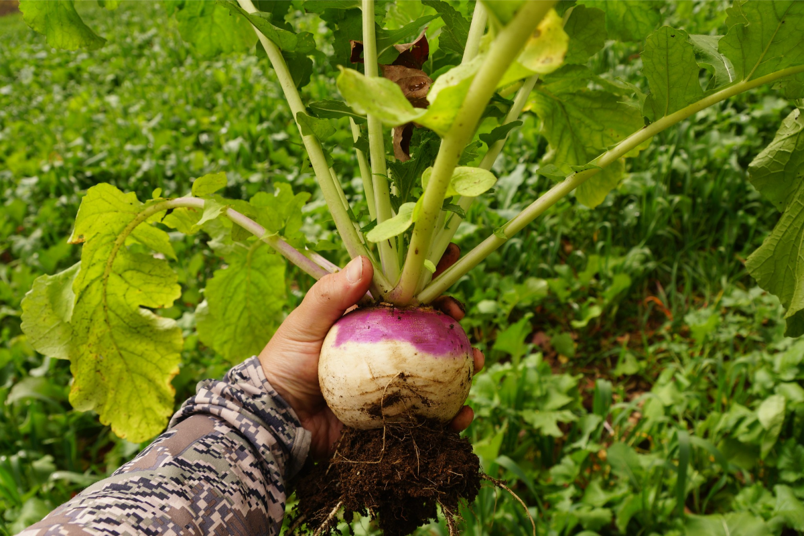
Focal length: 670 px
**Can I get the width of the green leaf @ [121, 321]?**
Close to 6.9 cm.

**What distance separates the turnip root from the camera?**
It's 37.2 cm away.

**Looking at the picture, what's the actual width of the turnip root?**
Something like 8.8 cm.

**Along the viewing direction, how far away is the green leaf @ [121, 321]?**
Estimated at 46.6 cm.

